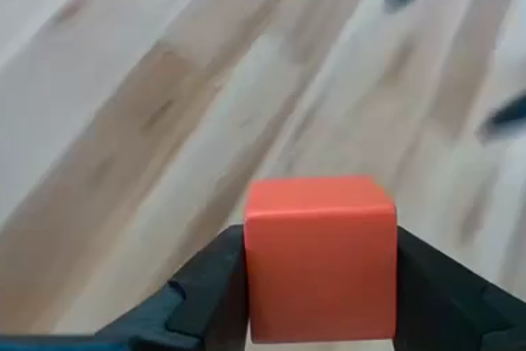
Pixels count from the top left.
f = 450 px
Can I get the width of the orange brick at pixel (320,220)?
Best guess: 3.0 cm.
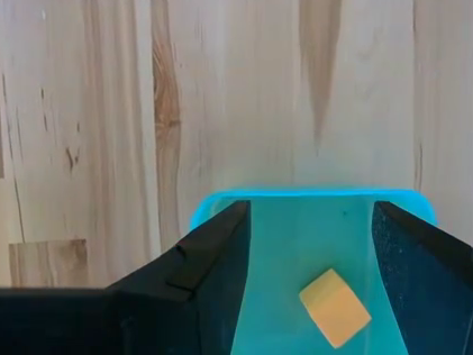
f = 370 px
Can I get the width of the orange block at pixel (333,305)?
Best guess: 4.1 cm.
